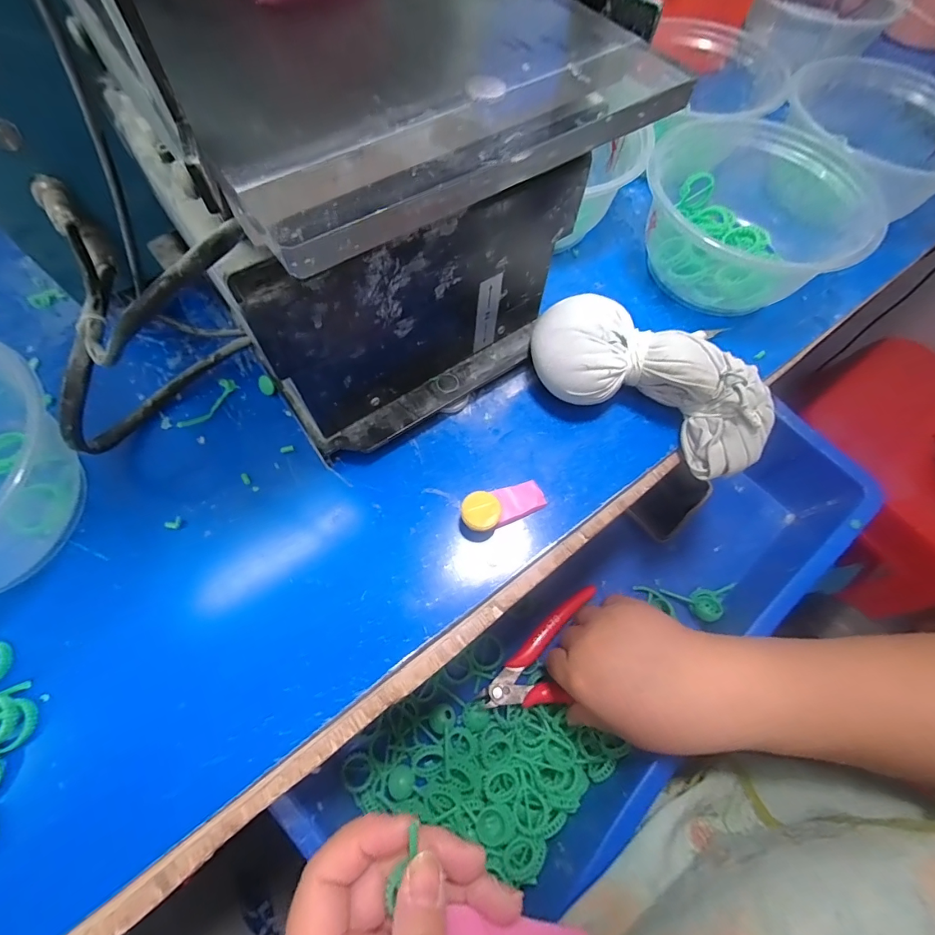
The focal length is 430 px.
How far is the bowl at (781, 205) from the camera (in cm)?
28.6
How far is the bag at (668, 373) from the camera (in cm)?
24.2
